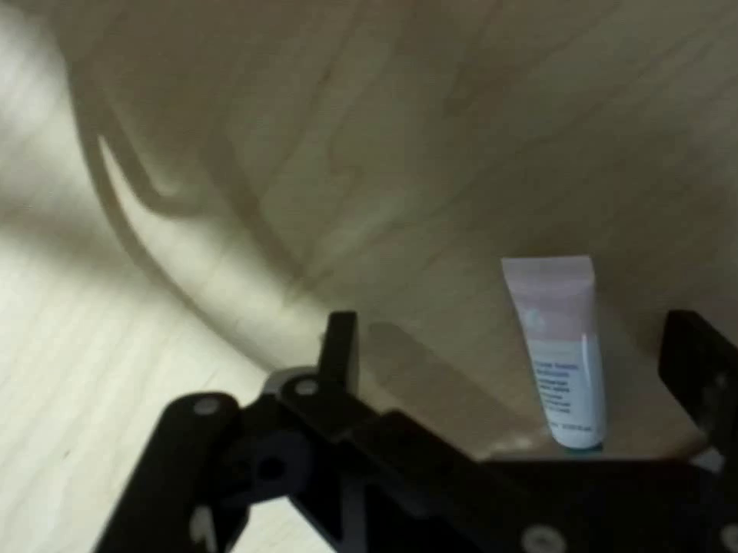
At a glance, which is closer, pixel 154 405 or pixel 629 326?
pixel 629 326

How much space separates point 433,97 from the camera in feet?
0.45

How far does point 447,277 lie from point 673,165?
0.07 metres

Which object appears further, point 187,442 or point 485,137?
point 485,137

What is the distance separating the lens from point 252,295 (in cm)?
16.8

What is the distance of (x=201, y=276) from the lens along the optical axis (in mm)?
167

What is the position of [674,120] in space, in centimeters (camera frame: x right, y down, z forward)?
(7.5, -3.8, 13.3)

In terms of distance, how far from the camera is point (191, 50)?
13.9cm

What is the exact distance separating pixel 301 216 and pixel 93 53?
63 mm

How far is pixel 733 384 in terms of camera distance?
0.12 meters

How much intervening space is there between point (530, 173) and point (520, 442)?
90mm

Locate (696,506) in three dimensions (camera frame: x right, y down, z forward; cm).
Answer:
(4.9, 3.5, 8.2)

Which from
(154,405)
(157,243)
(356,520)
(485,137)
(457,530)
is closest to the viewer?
(457,530)

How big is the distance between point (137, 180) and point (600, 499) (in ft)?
0.44

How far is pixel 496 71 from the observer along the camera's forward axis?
0.437ft

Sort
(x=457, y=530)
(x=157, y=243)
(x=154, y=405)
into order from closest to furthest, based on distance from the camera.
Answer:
(x=457, y=530) → (x=157, y=243) → (x=154, y=405)

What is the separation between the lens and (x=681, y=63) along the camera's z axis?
5.03 inches

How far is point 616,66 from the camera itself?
130 mm

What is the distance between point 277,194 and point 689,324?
113 millimetres

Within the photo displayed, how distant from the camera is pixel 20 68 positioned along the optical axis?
0.15 metres

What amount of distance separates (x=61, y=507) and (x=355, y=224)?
161 mm

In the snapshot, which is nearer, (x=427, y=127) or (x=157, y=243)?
(x=427, y=127)

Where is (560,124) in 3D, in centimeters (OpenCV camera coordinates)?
(4.7, -3.8, 13.7)
